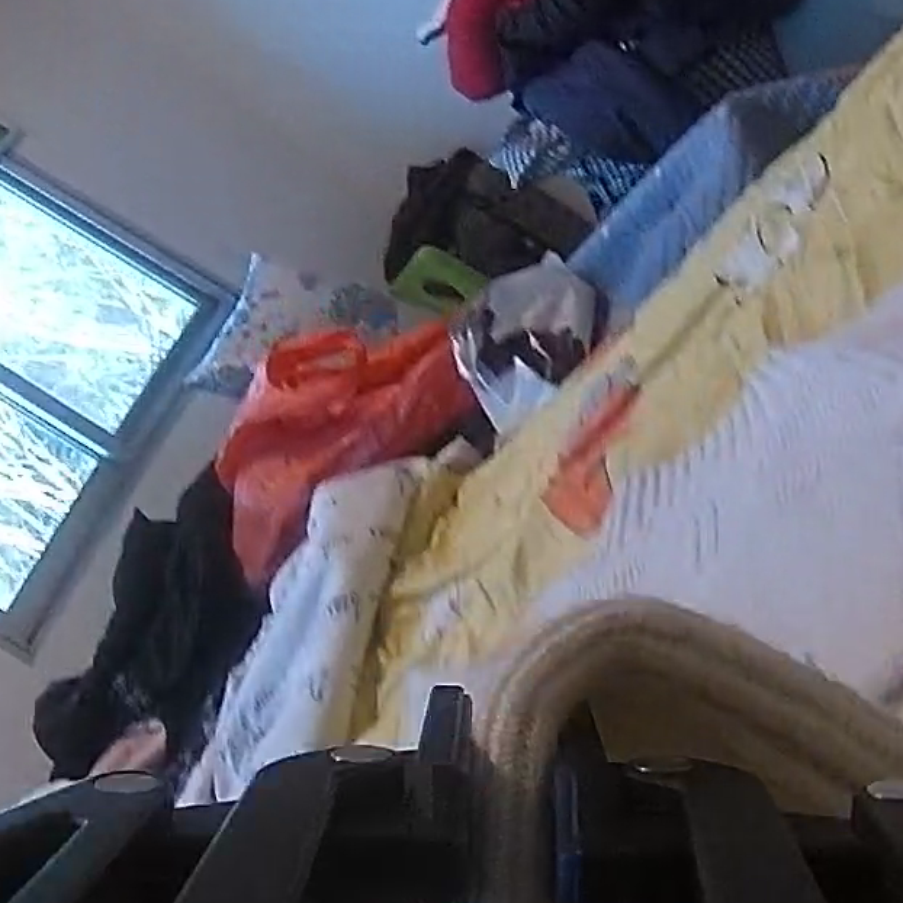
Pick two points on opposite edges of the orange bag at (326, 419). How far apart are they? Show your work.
Physical size ≈ 33.3 cm
Edge pixels: (232, 495), (446, 324)
Size in pixels = √((446 − 232)² + (495 − 324)²) = 274 px
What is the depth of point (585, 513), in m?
0.653
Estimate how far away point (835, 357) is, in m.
0.457
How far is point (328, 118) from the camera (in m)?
2.943
